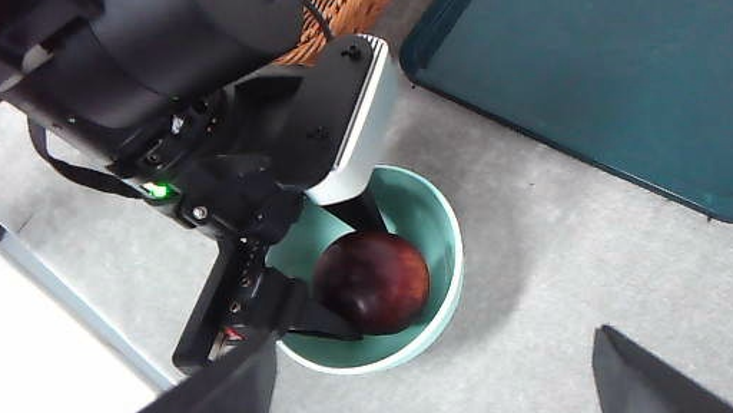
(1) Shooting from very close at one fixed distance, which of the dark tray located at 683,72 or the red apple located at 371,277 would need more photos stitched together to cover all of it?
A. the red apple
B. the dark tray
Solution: B
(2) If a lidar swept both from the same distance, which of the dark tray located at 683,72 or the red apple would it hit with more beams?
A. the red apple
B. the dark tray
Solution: B
